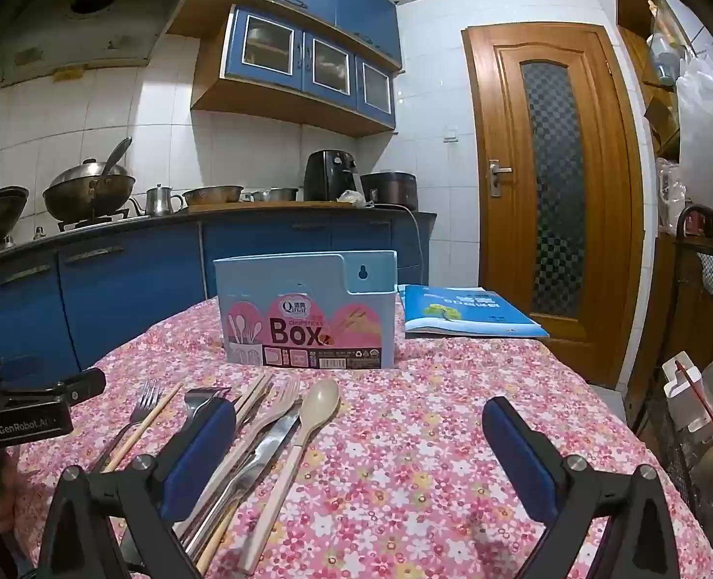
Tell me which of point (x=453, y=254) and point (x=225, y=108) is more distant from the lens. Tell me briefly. Probably point (x=453, y=254).
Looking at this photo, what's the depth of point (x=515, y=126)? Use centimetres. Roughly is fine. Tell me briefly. Approximately 112 cm.
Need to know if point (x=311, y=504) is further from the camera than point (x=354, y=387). No.
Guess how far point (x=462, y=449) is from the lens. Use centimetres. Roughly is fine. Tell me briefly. It's about 16 cm away.
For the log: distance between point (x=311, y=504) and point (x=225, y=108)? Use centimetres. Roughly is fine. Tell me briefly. roughly 144 cm
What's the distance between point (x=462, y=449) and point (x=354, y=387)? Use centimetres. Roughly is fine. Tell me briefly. Approximately 11 cm.
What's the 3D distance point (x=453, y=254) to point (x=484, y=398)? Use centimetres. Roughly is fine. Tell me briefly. Somewhere around 146 cm.
